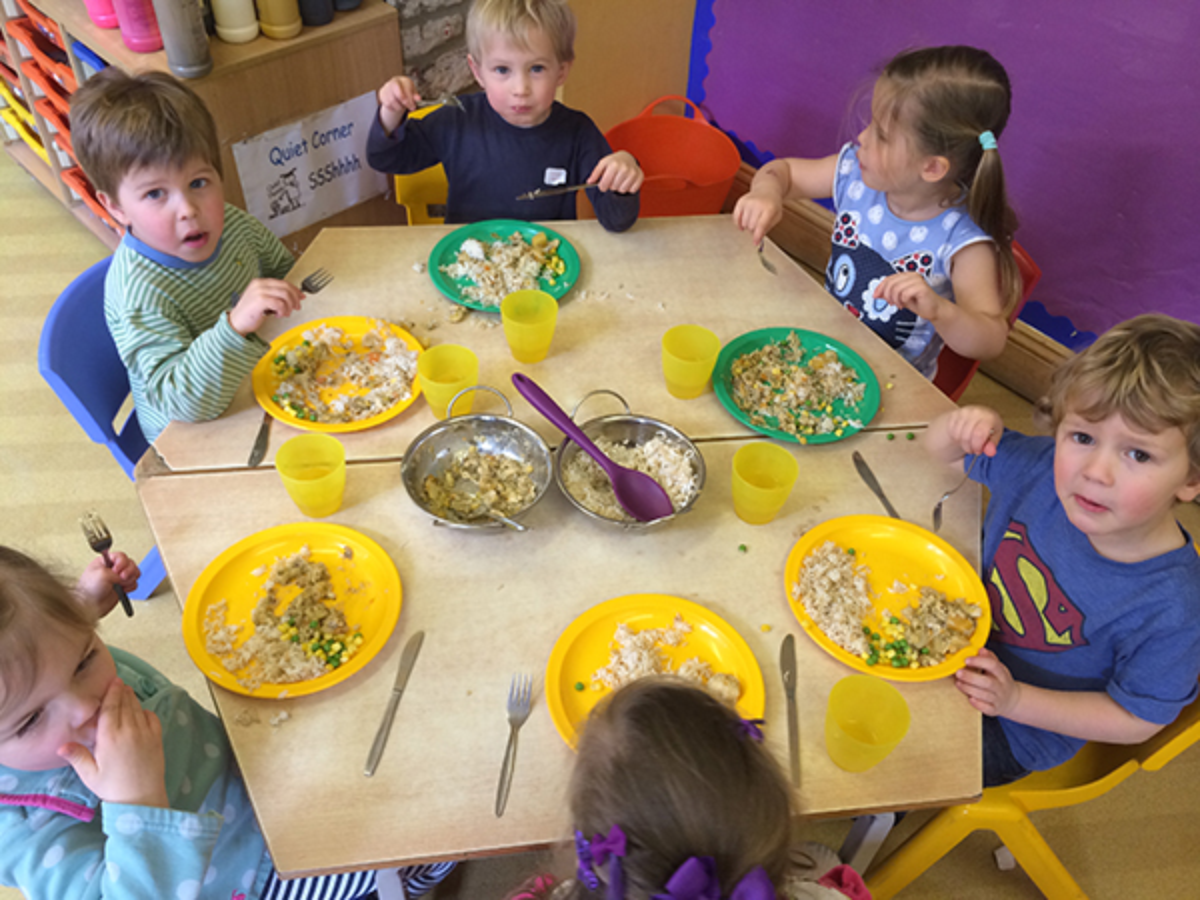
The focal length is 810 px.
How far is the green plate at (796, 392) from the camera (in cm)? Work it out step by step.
Endpoints: (714, 364), (879, 406)
Actual size ≈ 33.1 cm
Size in pixels = √((879 − 714)² + (406 − 364)²) = 170 px
Depth = focal length × actual size ÷ size in pixels = 810 × 33.1 ÷ 170 = 157.7 cm
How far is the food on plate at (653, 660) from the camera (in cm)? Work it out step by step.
Endpoints: (590, 676), (740, 687)
Actual size ≈ 21.1 cm
Size in pixels = √((740 − 590)² + (687 − 676)²) = 150 px
Depth = focal length × actual size ÷ size in pixels = 810 × 21.1 ÷ 150 = 113.9 cm
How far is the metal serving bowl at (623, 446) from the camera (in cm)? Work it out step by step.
Endpoints: (572, 412), (702, 491)
Actual size ≈ 27.2 cm
Size in pixels = √((702 − 572)² + (491 − 412)²) = 152 px
Depth = focal length × actual size ÷ size in pixels = 810 × 27.2 ÷ 152 = 144.9 cm
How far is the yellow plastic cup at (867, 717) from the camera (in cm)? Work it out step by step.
Endpoints: (859, 673), (859, 773)
Actual size ≈ 13.6 cm
Size in pixels = 773 − 673 = 100 px
Depth = focal length × actual size ÷ size in pixels = 810 × 13.6 ÷ 100 = 110.2 cm
